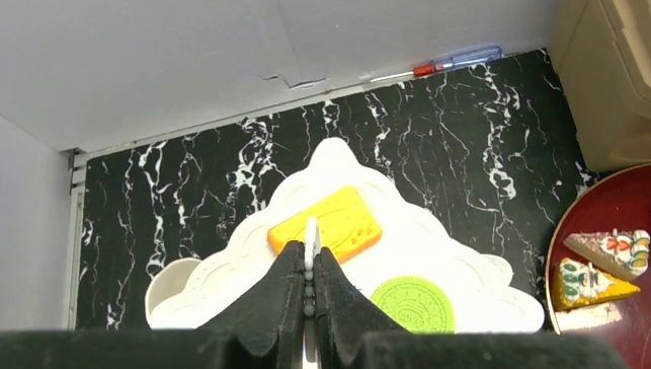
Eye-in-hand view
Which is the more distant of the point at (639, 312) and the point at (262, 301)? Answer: the point at (639, 312)
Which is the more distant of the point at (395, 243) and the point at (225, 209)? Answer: the point at (225, 209)
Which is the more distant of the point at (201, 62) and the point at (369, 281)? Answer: the point at (201, 62)
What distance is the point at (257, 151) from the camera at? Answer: approximately 61.3 centimeters
